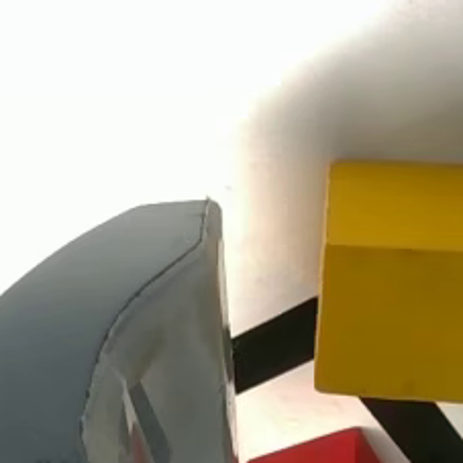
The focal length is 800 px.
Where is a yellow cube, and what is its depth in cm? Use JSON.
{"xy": [423, 270], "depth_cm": 16.1}
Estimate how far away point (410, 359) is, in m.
0.17
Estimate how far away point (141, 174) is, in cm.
20.3
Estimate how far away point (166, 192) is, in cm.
20.6
